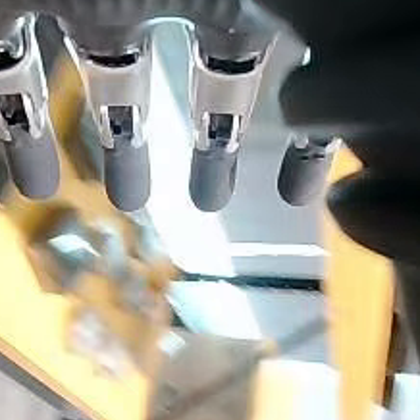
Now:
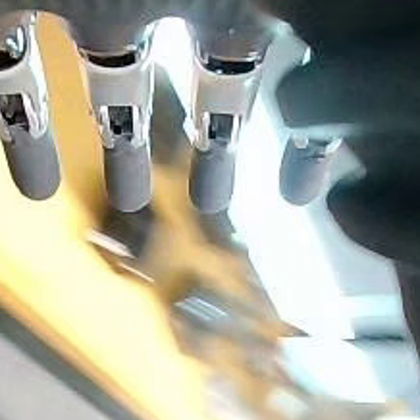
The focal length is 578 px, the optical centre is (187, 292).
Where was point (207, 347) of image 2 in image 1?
[79, 286]
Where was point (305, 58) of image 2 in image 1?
on the gripper
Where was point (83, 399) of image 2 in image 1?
out of view
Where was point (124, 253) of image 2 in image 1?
out of view
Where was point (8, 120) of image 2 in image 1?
on the gripper
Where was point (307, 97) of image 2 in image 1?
on the gripper
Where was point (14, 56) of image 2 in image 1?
on the gripper
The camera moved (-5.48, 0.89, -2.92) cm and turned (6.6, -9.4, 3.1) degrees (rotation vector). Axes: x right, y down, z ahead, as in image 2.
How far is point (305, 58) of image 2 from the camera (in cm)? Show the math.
Match in image 1: it moves with the camera, so can't triangulate
Estimated depth: about 6.8 cm
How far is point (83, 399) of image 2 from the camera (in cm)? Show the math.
Match in image 1: out of view, so can't triangulate
Estimated depth: about 106.3 cm
